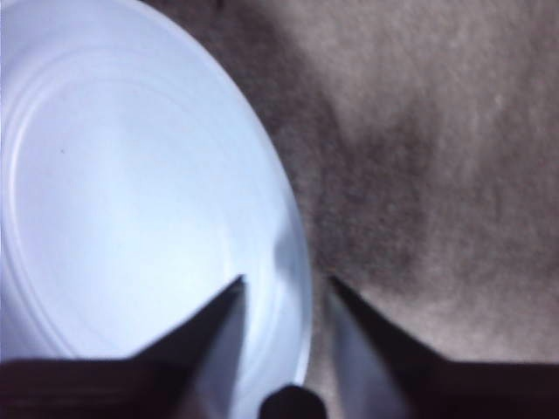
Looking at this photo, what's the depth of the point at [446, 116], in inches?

roughly 4.6 in

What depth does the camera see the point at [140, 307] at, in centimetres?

roughly 18.3 cm

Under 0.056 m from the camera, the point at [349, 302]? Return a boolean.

false

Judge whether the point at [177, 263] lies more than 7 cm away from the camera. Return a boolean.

true

